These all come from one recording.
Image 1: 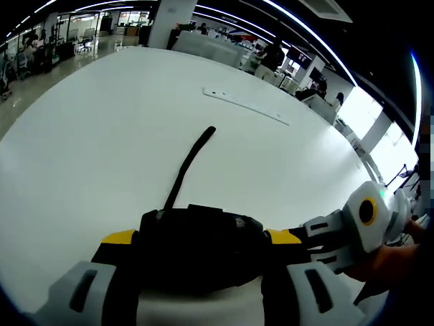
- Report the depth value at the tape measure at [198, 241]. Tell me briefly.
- 78 millimeters or so.
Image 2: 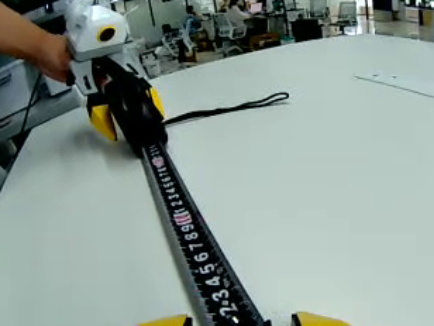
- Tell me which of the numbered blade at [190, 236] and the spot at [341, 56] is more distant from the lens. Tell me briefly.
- The spot at [341, 56].
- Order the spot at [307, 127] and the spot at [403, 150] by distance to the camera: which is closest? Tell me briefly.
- Looks like the spot at [403, 150].
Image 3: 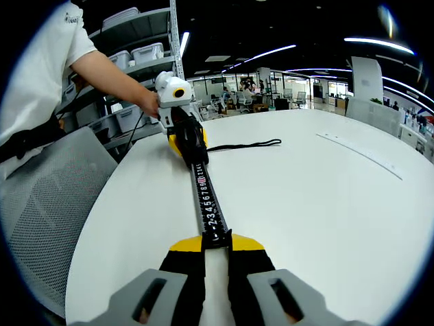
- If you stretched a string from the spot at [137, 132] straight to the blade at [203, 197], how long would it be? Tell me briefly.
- My estimate is 1138 millimeters.
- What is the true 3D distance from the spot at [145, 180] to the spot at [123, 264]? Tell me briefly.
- About 174 millimeters, straight-line.
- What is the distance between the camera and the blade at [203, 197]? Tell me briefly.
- I'd estimate 172 millimeters.
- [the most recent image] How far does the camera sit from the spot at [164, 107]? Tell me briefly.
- 287 millimeters.
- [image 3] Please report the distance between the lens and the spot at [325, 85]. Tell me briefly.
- 4353 millimeters from the camera.
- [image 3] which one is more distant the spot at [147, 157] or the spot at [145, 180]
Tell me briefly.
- The spot at [147, 157] is farther.
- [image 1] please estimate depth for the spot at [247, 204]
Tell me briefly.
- Maybe 190 millimeters.
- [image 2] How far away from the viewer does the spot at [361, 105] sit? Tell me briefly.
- Maybe 342 millimeters.
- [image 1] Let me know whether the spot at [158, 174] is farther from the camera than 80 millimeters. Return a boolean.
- true
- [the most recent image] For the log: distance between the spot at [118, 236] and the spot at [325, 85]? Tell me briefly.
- Roughly 7364 millimeters in a straight line.
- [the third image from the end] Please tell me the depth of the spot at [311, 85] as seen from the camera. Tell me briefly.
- Roughly 2893 millimeters.
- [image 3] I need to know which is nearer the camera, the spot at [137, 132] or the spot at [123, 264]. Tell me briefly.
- Looks like the spot at [123, 264].
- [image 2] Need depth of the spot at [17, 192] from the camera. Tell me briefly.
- Close to 327 millimeters.
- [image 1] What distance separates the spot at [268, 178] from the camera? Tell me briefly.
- Depth: 239 millimeters.
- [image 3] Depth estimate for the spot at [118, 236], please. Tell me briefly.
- I'd estimate 134 millimeters.
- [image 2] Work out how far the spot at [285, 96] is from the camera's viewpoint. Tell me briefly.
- It's roughly 399 millimeters from the lens.
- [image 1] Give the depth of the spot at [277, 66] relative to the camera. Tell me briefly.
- That's 2276 millimeters.
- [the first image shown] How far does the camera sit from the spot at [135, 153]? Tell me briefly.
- I'd say 174 millimeters.
